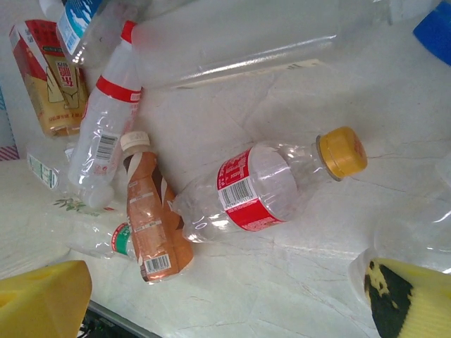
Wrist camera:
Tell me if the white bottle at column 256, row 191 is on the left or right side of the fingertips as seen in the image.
Right

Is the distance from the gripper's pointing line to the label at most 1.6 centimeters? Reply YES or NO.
NO

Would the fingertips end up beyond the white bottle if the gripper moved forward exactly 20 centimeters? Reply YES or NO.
YES

